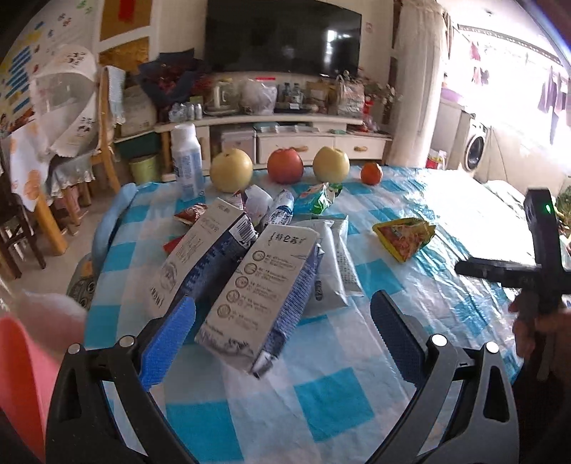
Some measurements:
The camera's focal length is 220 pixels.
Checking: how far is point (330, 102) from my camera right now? approx. 56.1 inches
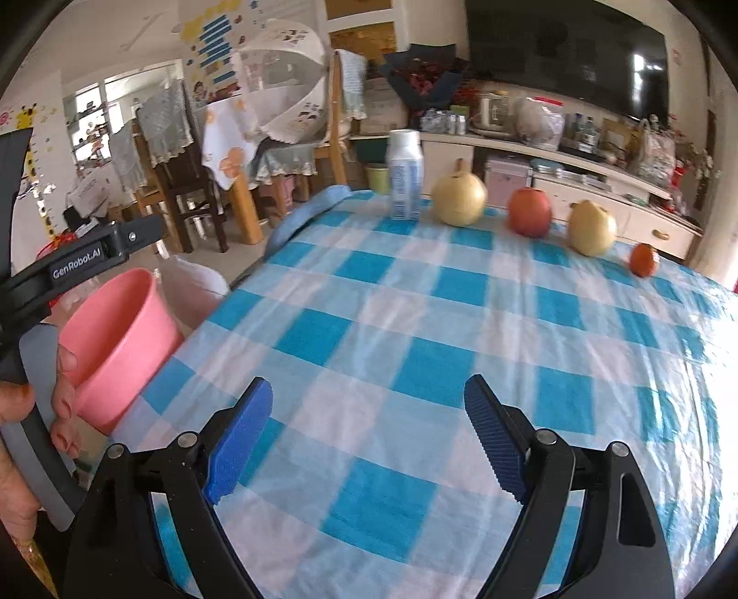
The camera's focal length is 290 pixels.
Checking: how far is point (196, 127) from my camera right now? approx. 35.1 inches
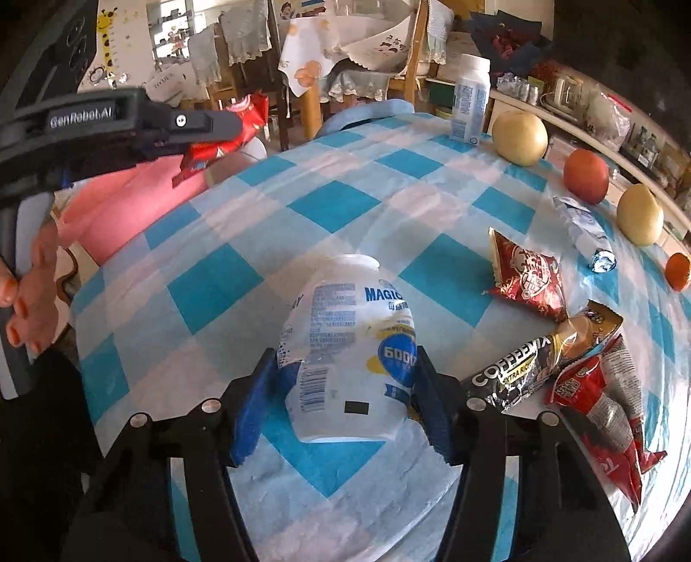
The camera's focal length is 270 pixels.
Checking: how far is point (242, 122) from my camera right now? approx. 4.7 inches
